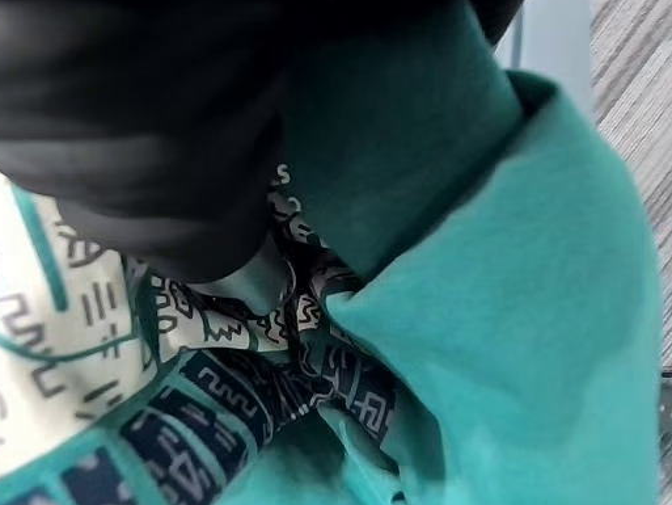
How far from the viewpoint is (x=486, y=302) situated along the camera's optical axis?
0.078m

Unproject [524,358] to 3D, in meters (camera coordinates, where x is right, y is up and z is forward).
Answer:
(0.036, -0.020, 0.080)

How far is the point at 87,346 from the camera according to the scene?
0.077 metres

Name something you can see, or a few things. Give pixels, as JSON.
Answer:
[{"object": "teal cloth", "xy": [510, 333]}]

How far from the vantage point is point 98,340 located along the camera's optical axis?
0.255ft

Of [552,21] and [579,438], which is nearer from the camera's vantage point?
[579,438]

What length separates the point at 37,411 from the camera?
0.070 meters

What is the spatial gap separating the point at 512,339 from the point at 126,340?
7.7 cm

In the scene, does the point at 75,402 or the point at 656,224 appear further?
the point at 656,224

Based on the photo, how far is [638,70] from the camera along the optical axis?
1.767 ft

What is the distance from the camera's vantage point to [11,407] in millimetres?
70

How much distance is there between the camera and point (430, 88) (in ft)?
0.223

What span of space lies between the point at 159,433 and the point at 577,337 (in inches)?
3.09

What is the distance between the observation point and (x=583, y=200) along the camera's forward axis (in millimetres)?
68

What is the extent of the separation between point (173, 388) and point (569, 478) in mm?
81

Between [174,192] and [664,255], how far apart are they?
1.786ft

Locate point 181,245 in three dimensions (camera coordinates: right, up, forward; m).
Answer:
(-0.029, 0.001, 0.076)
